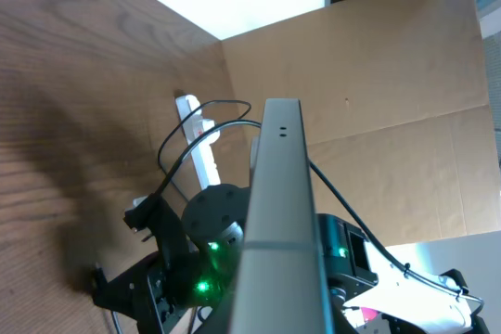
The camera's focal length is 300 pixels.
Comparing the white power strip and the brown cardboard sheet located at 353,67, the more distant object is the brown cardboard sheet.
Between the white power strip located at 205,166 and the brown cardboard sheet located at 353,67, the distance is 584 millimetres.
